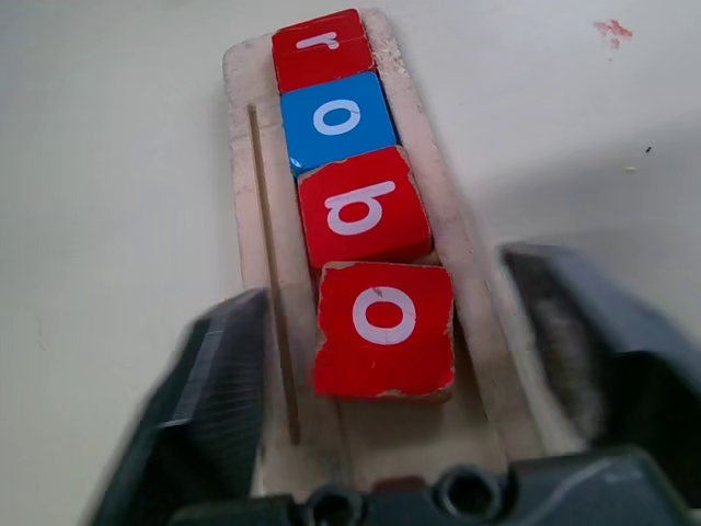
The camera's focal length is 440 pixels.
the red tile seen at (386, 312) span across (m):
0.027
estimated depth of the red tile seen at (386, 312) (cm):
9.2
